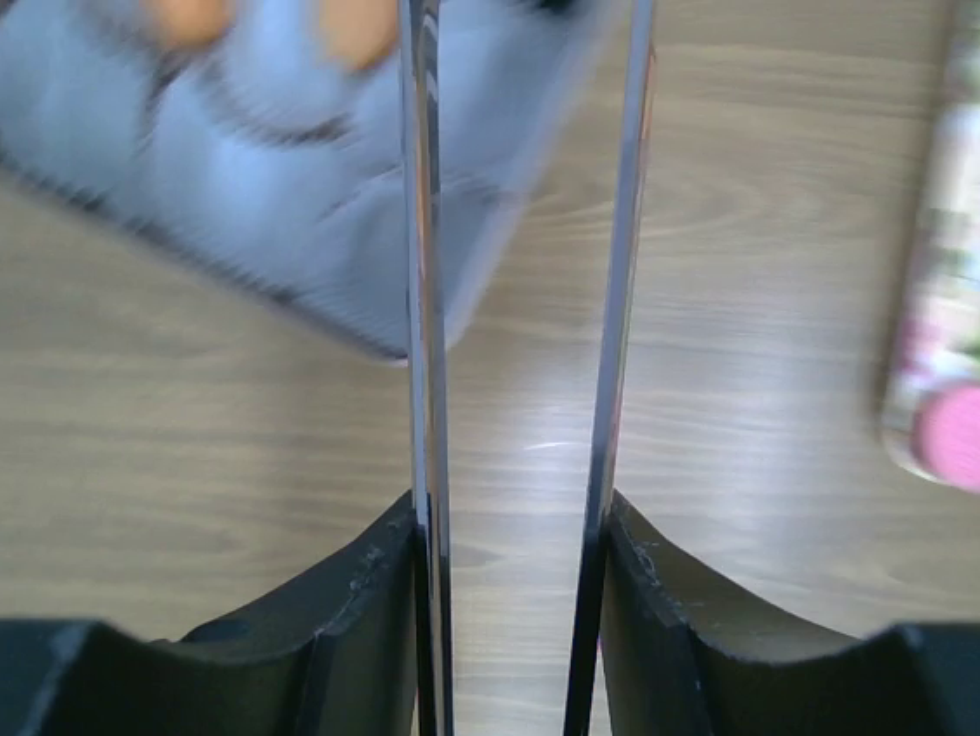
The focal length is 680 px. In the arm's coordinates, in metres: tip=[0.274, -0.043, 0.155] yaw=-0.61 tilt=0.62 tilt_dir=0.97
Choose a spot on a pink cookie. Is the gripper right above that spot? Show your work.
Pink cookie: pixel (973, 434)
Where the gripper would land: (518, 373)
Gap right in the picture ≈ 0.194 m
Gap up in the picture ≈ -0.024 m
Picture right, in the arm's axes = (cos(yaw), sin(yaw)) = (cos(-0.61), sin(-0.61)) = (0.820, -0.573)
Picture up, in the arm's axes = (-sin(yaw), cos(yaw)) = (0.573, 0.820)
Move = gap right × picture right + gap up × picture up = 0.194 × (0.820, -0.573) + (-0.024) × (0.573, 0.820) = (0.145, -0.131) m
New position = tip + move = (0.274, -0.043) + (0.145, -0.131) = (0.419, -0.174) m
Distance to move = √(0.145² + (-0.131)²) = 0.195 m
Lined up (within 0.02 m)? 0.195 ≥ 0.02, so no
